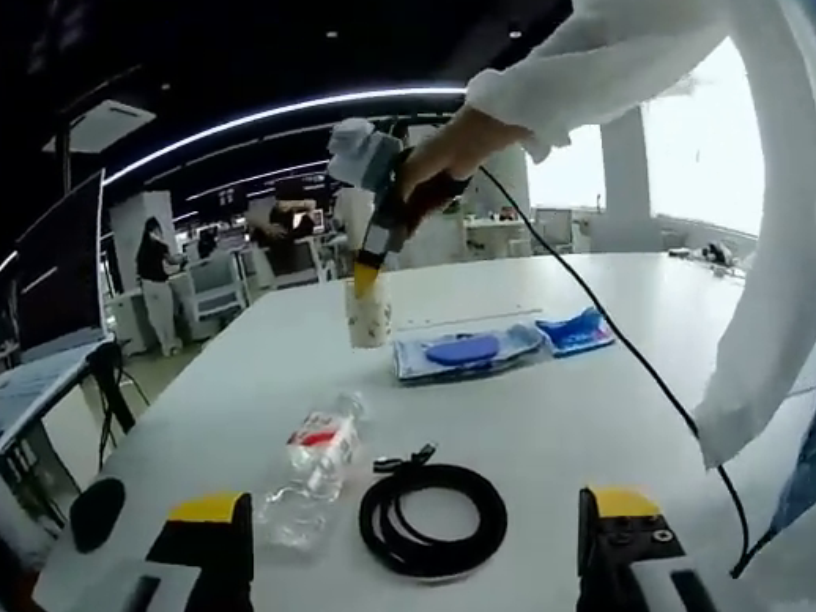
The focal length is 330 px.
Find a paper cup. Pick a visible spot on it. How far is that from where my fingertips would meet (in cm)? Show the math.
Where the fingertips would meet: at (409, 476), depth ≈ 12.4 cm
Paper cup: at (367, 313), depth ≈ 40.0 cm
Forward = object depth − fingertip depth = 40.0 − 12.4 = 27.6 cm
Right of the fingertips ≈ -5.6 cm
Down from the fingertips ≈ -9.3 cm
Total distance = √(forward² + right² + down²) = √(27.6² + (-5.6)² + (-9.3)²) = 29.7 cm
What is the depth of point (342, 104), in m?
4.010
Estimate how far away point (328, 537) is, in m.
0.220
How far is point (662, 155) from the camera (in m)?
1.831
